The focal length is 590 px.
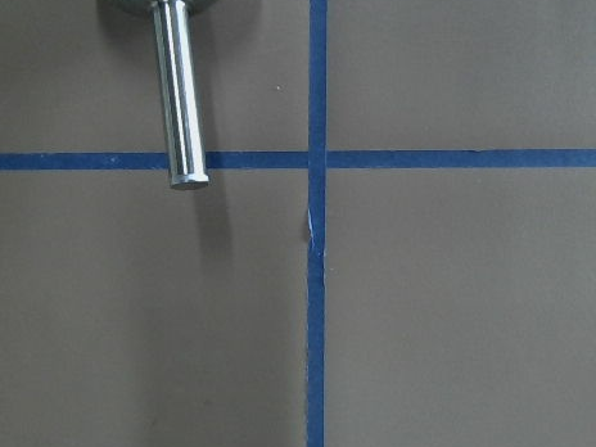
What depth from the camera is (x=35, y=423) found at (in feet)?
1.170

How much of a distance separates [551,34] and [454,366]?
19.4 cm

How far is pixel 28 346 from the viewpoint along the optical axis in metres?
0.357

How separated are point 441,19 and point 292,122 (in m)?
0.102

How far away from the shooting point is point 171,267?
0.348 m

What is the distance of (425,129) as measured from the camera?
33.1 centimetres

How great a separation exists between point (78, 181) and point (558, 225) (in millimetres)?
275

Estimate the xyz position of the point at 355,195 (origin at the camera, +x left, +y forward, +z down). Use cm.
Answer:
(-3.2, 33.5, -1.6)

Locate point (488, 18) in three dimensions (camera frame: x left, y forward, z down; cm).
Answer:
(-10.7, 32.7, -11.5)

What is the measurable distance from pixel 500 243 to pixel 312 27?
0.531ft

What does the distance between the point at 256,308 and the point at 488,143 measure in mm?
161

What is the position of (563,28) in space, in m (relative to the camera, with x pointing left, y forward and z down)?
(-0.148, 0.322, -0.109)

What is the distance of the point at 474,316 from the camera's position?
32.8 centimetres

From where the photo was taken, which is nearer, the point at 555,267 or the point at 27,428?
the point at 555,267

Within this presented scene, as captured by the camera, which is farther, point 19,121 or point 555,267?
point 19,121

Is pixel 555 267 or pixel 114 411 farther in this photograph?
pixel 114 411

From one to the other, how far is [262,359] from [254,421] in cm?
3.6

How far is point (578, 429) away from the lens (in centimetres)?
32.1

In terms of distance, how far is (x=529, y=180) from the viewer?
12.76 inches

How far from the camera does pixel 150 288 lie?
1.145ft

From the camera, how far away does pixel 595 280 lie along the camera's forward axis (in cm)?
32.0
